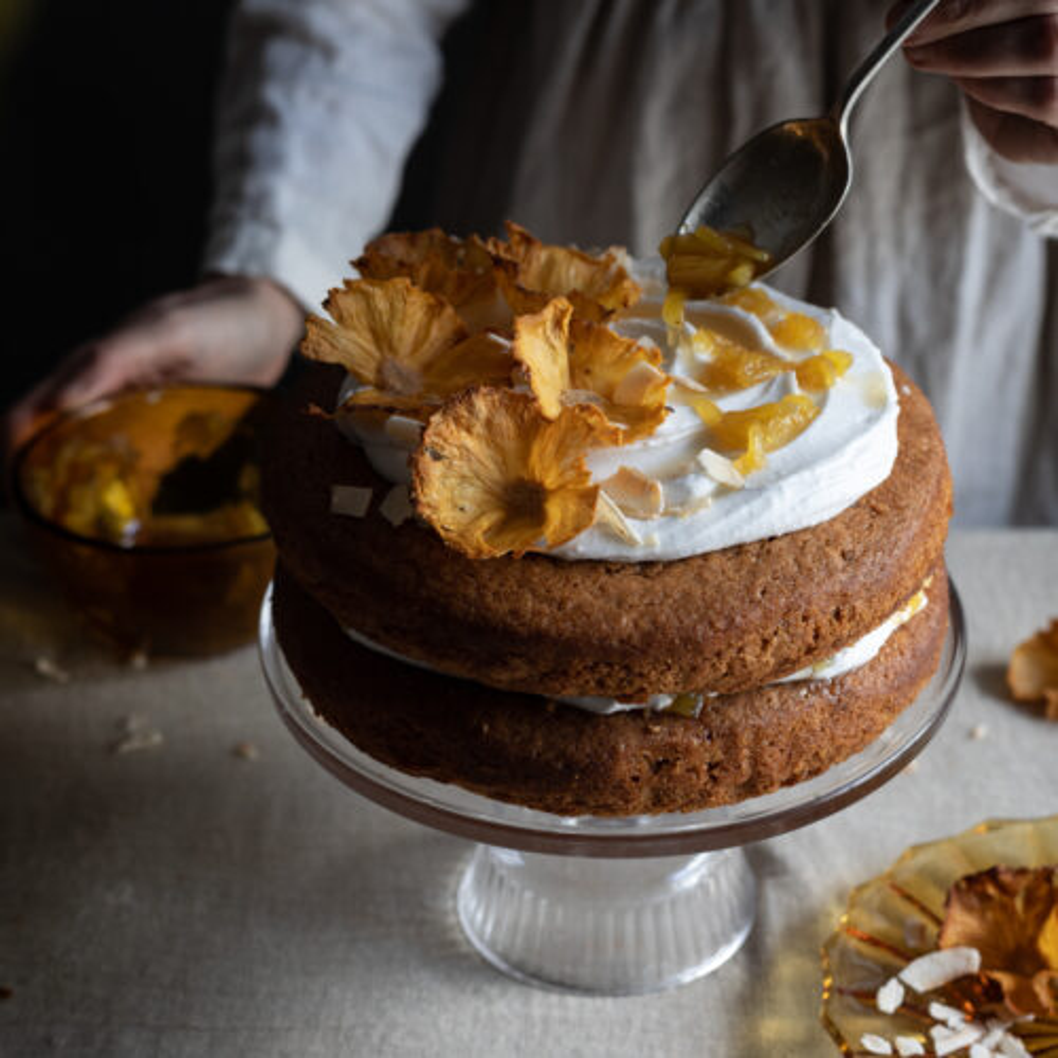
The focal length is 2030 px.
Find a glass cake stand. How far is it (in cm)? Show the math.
Pixel: (610, 866)
Edge pixels: (337, 777), (934, 733)
Apparent size = sqrt((934 - 337)**2 + (777 - 733)**2) = 599 px
Physical size ~ 19.8 cm
Depth = focal length * physical size / apparent size = 2030 * 19.8 / 599 = 67.1 cm
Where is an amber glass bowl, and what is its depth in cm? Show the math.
Pixel: (151, 570)
Edge pixels: (108, 398), (191, 652)
Apparent size = sqrt((191 - 108)**2 + (652 - 398)**2) = 267 px
Physical size ~ 10.2 cm
Depth = focal length * physical size / apparent size = 2030 * 10.2 / 267 = 77.6 cm
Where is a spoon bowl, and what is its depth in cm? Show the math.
Pixel: (777, 187)
Edge pixels: (682, 231), (845, 144)
Apparent size = sqrt((845 - 682)**2 + (231 - 144)**2) = 185 px
Physical size ~ 6.1 cm
Depth = focal length * physical size / apparent size = 2030 * 6.1 / 185 = 66.9 cm
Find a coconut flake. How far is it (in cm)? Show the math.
Pixel: (940, 968)
Edge pixels: (900, 978), (980, 957)
Apparent size = sqrt((980 - 900)**2 + (978 - 957)**2) = 83 px
Physical size ~ 2.6 cm
Depth = focal length * physical size / apparent size = 2030 * 2.6 / 83 = 63.6 cm
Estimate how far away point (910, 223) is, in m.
0.913
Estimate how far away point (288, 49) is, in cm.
95.0
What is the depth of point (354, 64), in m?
0.950
